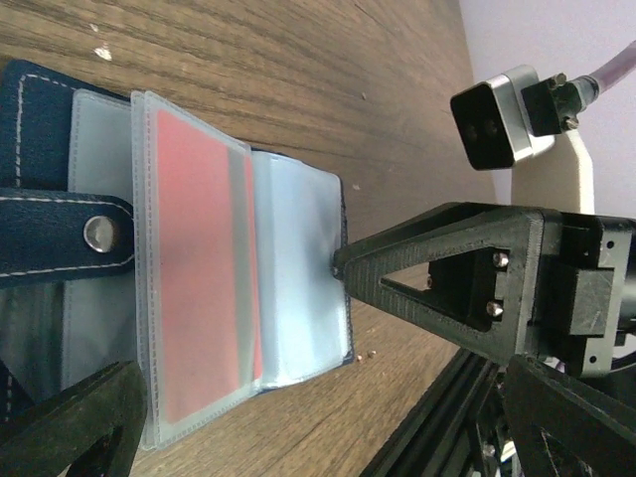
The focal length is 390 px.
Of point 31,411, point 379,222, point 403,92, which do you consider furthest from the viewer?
point 403,92

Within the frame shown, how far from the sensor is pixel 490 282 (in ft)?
0.534

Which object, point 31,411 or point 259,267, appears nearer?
point 31,411

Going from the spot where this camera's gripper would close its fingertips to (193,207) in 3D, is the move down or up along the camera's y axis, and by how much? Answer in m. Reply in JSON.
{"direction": "up", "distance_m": 0.045}

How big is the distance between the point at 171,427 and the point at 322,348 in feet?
0.281

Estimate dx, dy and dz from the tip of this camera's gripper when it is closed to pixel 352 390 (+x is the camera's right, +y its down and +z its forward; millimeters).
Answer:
(16, 47, 118)

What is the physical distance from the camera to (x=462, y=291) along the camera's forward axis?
0.186 m

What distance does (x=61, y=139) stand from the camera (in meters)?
0.105

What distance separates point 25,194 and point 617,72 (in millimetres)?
214

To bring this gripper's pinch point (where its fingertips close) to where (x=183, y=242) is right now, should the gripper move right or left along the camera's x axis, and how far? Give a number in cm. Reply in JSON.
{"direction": "left", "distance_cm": 4.1}

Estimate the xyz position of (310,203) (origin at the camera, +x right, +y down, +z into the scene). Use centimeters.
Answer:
(-0.5, -1.8, 18.2)

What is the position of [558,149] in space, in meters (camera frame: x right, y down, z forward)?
(0.108, -0.042, 0.175)

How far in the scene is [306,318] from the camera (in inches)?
6.66

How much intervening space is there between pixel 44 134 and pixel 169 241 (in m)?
0.043

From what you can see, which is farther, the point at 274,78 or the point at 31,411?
the point at 274,78

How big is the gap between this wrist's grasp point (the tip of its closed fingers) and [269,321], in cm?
6.0

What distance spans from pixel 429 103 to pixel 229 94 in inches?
11.95

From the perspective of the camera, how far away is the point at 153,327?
0.100m

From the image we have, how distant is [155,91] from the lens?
13.9 cm

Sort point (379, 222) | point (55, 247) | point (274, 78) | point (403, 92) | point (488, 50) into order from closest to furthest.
point (55, 247), point (274, 78), point (379, 222), point (403, 92), point (488, 50)

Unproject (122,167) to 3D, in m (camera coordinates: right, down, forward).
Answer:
(-0.061, -0.023, 0.118)

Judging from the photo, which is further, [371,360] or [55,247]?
[371,360]

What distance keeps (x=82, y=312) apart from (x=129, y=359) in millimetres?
20

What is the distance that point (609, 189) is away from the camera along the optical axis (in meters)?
0.598

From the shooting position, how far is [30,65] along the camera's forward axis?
0.342 feet

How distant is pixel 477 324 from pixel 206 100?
0.480 ft

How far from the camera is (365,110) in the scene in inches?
11.05
